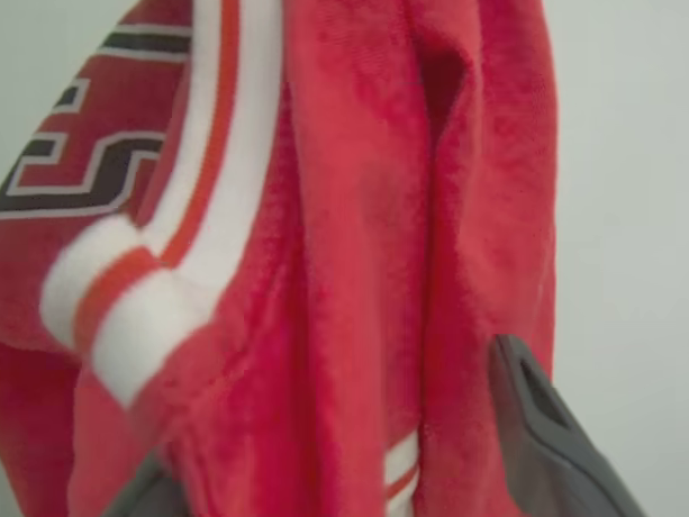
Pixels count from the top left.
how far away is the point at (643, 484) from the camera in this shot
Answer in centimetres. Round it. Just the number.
58
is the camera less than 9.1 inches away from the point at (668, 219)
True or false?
False
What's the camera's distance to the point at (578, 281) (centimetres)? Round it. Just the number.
63
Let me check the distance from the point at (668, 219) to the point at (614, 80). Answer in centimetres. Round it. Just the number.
17
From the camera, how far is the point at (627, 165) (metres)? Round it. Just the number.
0.59
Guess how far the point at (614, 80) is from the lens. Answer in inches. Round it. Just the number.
24
